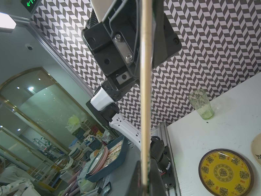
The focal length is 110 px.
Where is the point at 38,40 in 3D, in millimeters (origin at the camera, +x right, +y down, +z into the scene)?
(-492, -289, 649)

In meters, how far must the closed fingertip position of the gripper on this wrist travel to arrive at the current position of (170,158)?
0.490

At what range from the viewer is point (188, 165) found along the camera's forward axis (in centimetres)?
41.9

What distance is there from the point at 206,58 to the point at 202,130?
0.353 meters

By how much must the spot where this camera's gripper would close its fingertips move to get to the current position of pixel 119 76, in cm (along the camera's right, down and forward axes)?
(-2.3, -8.0, 5.5)

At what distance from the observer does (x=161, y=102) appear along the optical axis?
69.8 cm

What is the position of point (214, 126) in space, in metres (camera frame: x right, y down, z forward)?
(0.387, 0.123, 0.465)

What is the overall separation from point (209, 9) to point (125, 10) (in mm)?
616

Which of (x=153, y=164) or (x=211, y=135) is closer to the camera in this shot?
(x=153, y=164)

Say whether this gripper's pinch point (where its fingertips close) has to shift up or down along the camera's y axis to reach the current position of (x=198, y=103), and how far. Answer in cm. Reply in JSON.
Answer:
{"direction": "up", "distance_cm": 3.0}

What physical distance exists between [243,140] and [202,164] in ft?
0.546

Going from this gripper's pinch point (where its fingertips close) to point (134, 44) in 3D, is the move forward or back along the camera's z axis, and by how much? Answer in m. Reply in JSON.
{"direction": "forward", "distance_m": 0.020}

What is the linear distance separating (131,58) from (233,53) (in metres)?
0.702

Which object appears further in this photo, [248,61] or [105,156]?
[105,156]

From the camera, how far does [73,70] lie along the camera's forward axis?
718mm

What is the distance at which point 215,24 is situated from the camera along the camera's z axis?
0.504 m

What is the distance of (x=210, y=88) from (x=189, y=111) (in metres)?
0.178

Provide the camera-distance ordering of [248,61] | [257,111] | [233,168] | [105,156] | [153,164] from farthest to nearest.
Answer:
[105,156]
[248,61]
[257,111]
[233,168]
[153,164]

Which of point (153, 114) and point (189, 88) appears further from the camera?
point (153, 114)

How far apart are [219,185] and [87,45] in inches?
18.86

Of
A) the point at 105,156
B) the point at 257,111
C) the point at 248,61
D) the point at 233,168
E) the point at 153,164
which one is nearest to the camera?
the point at 153,164

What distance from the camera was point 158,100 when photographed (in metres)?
0.695

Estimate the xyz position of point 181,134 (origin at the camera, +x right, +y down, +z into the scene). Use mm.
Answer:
(277, 183, 564)

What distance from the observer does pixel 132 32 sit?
0.112 meters

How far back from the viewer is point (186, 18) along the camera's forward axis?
1.693 feet

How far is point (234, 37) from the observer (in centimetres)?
50.8

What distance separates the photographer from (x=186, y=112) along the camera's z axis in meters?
0.689
